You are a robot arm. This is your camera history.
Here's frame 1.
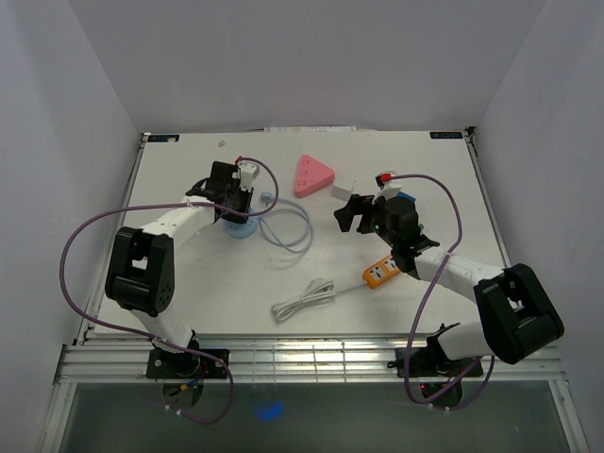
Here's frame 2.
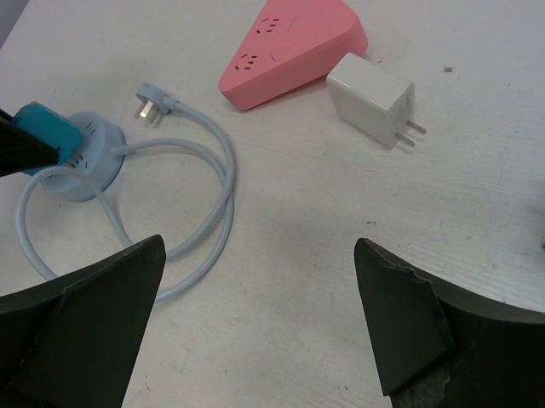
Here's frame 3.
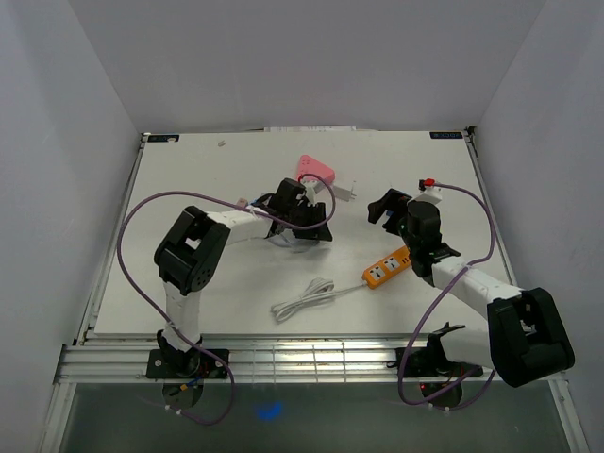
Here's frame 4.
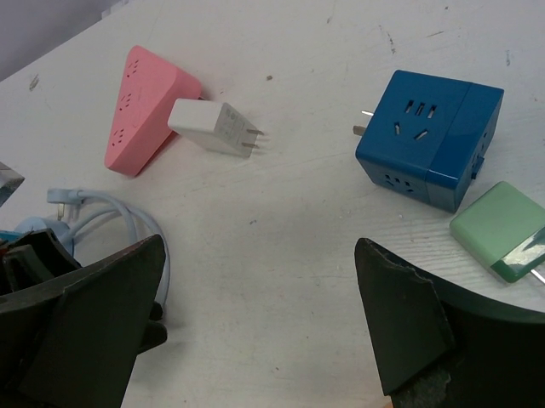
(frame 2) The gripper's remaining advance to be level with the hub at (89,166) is 171 mm.
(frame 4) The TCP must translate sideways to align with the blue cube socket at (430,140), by 90 mm to the right.
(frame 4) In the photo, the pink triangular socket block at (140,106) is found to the left of the gripper.
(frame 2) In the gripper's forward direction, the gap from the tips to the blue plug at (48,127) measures 174 mm.
